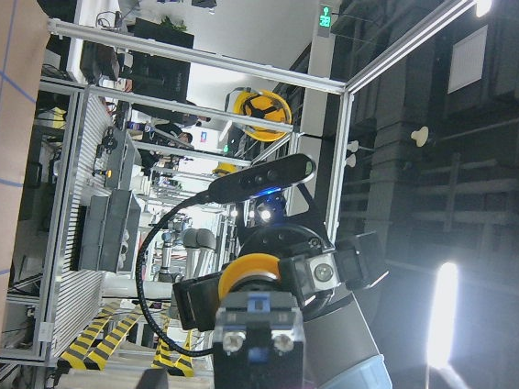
Would you say the button seen at (255, 312) is less than 100 mm from the gripper's fingertips? (Y/N)
Y
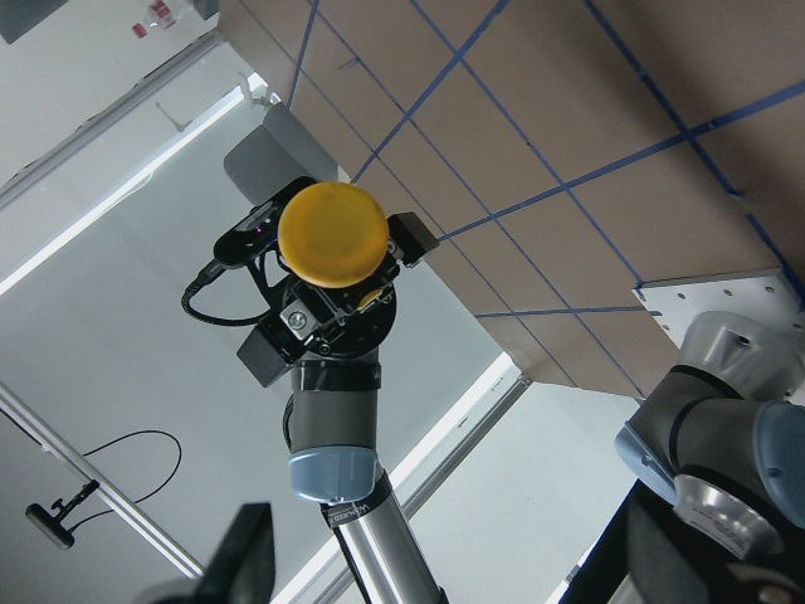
Would you say the cap seen at (333, 232) is less than 330 mm from the gripper's fingertips? (Y/N)
Y
